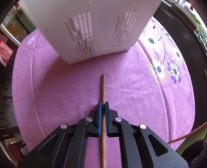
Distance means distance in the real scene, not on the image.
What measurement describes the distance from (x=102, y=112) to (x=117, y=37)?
119 mm

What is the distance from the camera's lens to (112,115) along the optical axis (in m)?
0.085

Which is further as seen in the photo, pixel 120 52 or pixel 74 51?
pixel 120 52

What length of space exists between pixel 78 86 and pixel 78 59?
0.048 m

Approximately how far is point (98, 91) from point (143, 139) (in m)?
0.100

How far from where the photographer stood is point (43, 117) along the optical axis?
11.8cm

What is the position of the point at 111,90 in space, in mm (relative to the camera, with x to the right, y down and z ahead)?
(14, 10, 134)

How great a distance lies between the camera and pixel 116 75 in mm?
139

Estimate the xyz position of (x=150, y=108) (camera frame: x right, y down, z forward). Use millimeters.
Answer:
(92, 47, 130)

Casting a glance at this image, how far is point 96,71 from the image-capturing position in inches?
5.46

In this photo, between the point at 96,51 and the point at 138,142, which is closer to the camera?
the point at 138,142

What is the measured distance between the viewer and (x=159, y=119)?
0.126 metres

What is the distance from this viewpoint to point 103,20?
0.061 meters

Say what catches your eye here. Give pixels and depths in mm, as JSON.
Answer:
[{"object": "wooden chopstick", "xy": [103, 88], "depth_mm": 133}, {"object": "white slotted utensil holder", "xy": [90, 26], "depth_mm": 66}, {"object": "desk", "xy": [51, 90], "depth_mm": 130}]

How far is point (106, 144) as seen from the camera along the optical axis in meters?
0.115

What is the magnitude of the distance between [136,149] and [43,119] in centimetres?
16.6

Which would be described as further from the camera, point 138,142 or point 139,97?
point 139,97

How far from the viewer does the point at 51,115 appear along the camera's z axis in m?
0.121
